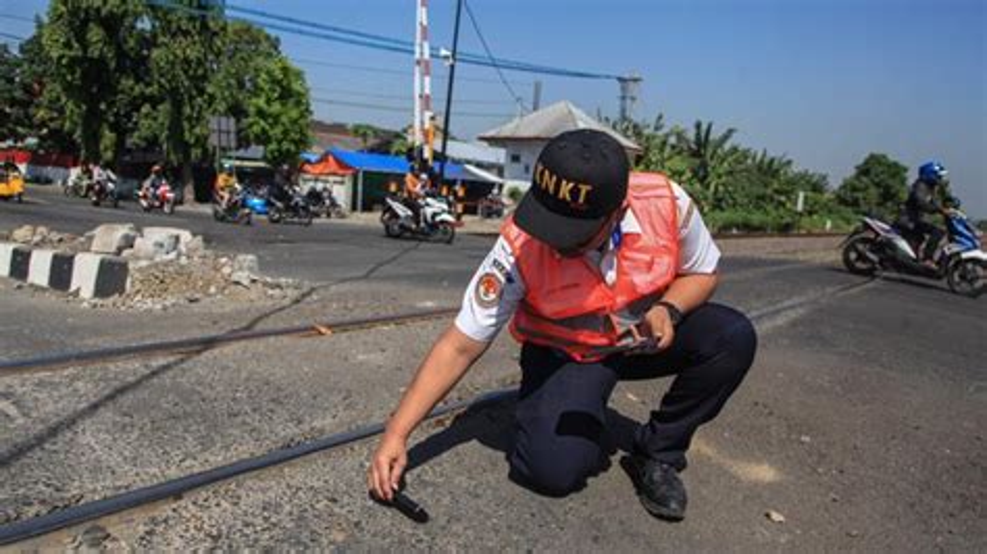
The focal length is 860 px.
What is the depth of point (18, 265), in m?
7.730
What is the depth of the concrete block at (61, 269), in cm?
724.2
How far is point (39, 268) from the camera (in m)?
7.500
